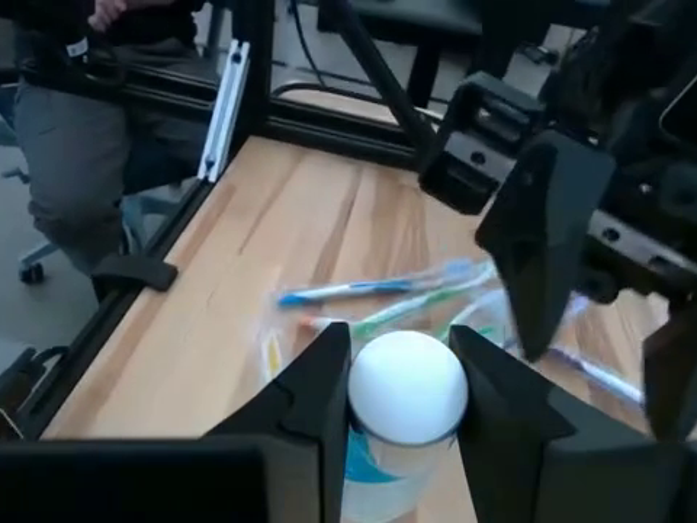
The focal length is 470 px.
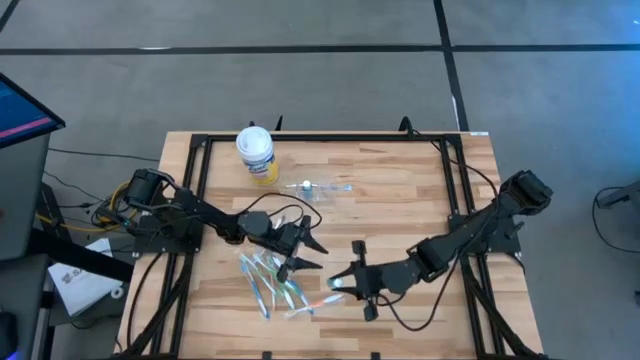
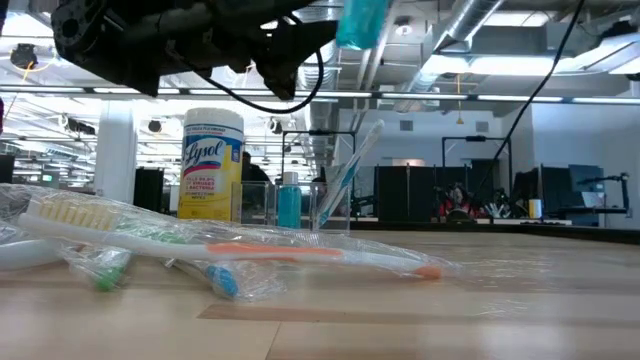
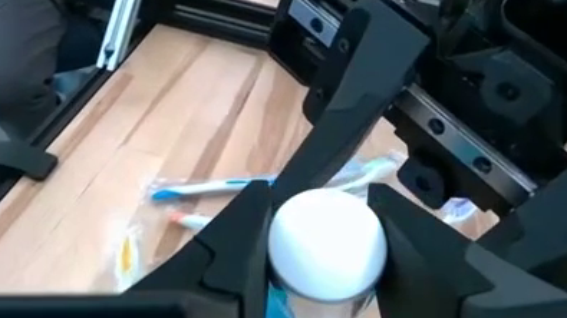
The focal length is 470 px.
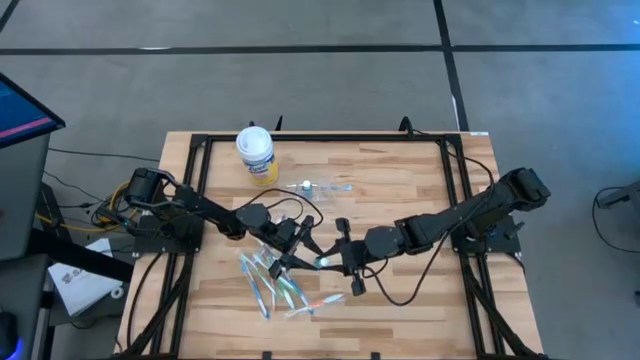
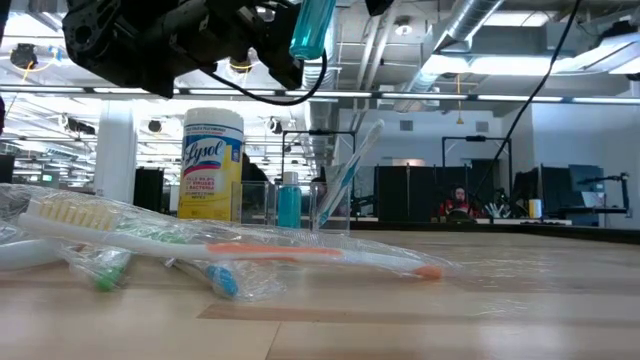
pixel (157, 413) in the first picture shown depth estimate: 304 millimeters.
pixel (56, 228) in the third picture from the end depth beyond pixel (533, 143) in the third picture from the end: 194 millimeters.
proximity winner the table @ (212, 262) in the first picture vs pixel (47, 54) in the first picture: The table @ (212, 262) in the first picture.
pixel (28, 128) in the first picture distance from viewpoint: 944 millimeters.
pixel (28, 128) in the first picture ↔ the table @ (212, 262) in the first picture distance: 793 millimeters.
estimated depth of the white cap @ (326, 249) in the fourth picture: 86 millimeters.
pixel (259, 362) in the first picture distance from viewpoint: 344 millimeters.
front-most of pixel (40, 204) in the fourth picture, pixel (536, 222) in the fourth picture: Pixel (536, 222) in the fourth picture.
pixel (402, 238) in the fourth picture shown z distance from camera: 79 millimeters.
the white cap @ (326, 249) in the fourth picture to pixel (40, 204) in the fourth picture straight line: 337 millimeters.
